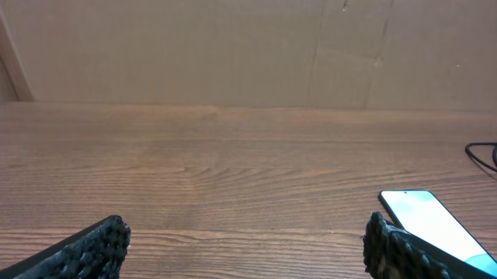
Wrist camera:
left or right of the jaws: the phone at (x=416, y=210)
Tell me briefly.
Right for the phone at (x=416, y=210).
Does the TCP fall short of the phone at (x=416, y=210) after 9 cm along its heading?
yep
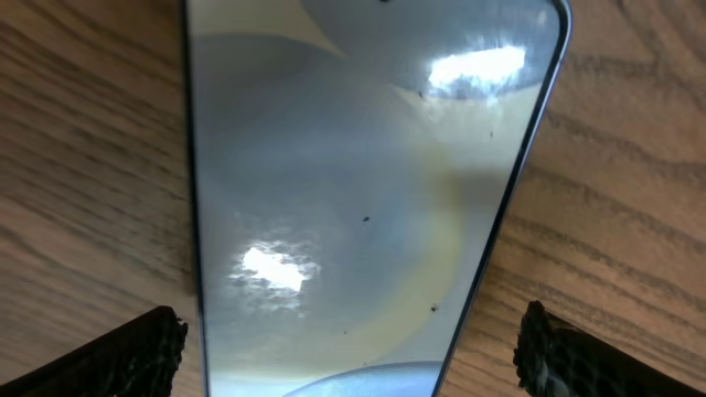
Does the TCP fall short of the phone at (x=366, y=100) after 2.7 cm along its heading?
nope
